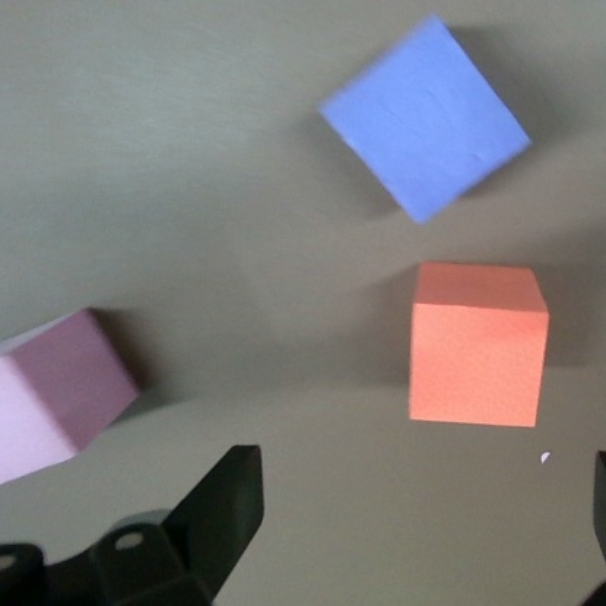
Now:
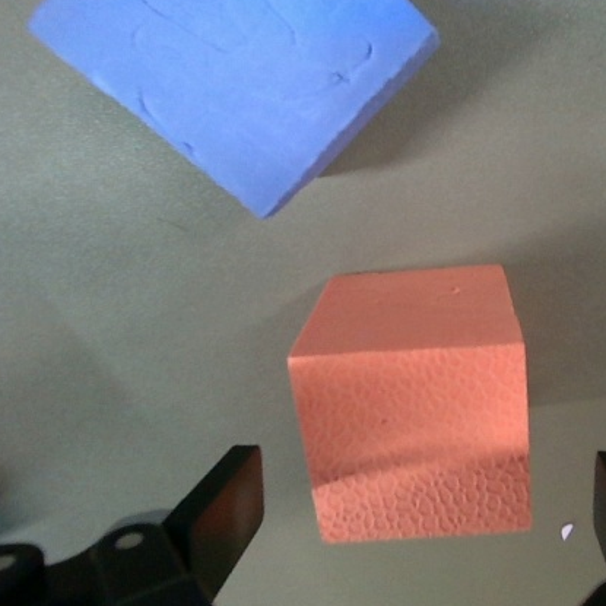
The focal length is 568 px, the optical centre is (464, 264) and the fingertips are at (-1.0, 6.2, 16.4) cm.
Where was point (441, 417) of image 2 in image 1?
[494, 350]
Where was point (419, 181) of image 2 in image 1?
[489, 209]
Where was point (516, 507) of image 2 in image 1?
[528, 410]
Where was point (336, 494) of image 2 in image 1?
[424, 388]
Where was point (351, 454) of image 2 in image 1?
[437, 365]
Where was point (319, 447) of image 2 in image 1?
[419, 358]
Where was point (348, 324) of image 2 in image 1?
[442, 291]
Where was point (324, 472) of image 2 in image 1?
[420, 374]
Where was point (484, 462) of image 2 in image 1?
[514, 380]
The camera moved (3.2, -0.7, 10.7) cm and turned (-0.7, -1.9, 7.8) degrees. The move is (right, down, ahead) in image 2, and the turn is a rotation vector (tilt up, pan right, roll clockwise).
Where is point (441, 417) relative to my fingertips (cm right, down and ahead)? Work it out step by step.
In image 1: (494, 350)
Lens distortion: small
With the camera's turn undone = (494, 350) rotated by (0.7, 1.9, -7.8) degrees = (524, 337)
Disparity in x = 524 - 441 = 83 px
Pixels from centre = 524 - 464 = 60 px
Depth = (focal length * move right - pixels from centre * move ahead) / disparity = (568 * 3.2 - 60 * 10.7) / 83 = (1817.6 - 642) / 83 = 1175.6 / 83 = 14.2 cm
Right of the camera = (x - centre x) * depth / focal length = (441 - 464) * 14.2 / 568 = -0.6 cm
Down from the camera = (y - centre y) * depth / focal length = (417 - 264) * 14.2 / 568 = 3.8 cm
From the fingertips = (right, down, depth) - fingertips = (-0.6, 3.8, 14.2) - (-1.0, 6.2, 16.4) = (0.4, -2.4, -2.2) cm
Between the fingers? no
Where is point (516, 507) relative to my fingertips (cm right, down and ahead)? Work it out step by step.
In image 1: (528, 410)
Lens distortion: small
With the camera's turn undone = (528, 410) rotated by (0.7, 1.9, -7.8) degrees = (566, 392)
Disparity in y = 392 - 507 = -115 px
Pixels from centre = 392 - 264 = 128 px
Depth = (focal length * move down - pixels from centre * move ahead) / disparity = (568 * (-0.7) - 128 * 10.7) / (-115) = (-397.6 - 1369.6) / (-115) = -1767.2 / (-115) = 15.4 cm
Right of the camera = (x - centre x) * depth / focal length = (516 - 464) * 15.4 / 568 = 1.4 cm
Down from the camera = (y - centre y) * depth / focal length = (507 - 264) * 15.4 / 568 = 6.6 cm
From the fingertips = (right, down, depth) - fingertips = (1.4, 6.6, 15.4) - (-1.0, 6.2, 16.4) = (2.4, 0.4, -1.0) cm
Between the fingers? maybe
